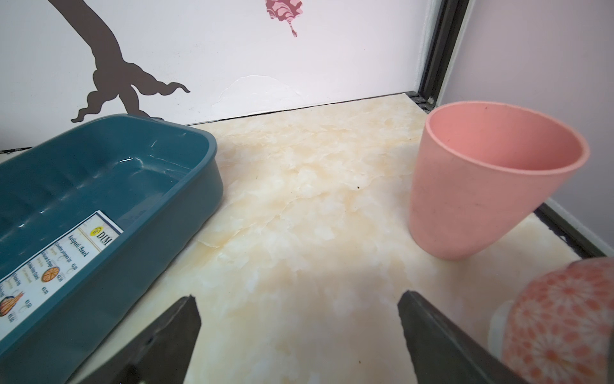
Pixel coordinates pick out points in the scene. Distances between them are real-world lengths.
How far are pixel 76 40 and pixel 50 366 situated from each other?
1.563ft

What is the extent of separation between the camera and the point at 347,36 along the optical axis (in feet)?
1.35

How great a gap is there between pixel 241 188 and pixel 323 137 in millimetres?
159

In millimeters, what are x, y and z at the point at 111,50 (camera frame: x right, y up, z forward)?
(-341, 228, 389)

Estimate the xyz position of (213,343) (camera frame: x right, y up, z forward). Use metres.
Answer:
(-0.068, -0.117, 0.170)

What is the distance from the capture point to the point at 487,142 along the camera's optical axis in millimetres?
170

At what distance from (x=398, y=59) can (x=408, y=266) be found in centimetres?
41.1

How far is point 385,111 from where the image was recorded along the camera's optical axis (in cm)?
40.2

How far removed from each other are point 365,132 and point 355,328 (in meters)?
0.28

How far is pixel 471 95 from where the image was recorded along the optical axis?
368mm

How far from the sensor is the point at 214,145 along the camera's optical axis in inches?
9.20

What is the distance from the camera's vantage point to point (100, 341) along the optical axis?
17.2 cm

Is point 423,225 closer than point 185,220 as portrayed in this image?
Yes

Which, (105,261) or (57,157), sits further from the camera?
(57,157)

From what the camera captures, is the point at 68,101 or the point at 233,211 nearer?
the point at 233,211

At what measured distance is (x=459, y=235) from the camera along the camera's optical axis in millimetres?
172

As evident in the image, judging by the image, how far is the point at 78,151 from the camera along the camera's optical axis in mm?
302

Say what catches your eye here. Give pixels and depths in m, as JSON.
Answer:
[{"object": "cup", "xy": [482, 186], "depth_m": 0.136}, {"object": "tub", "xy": [150, 212], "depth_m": 0.174}]
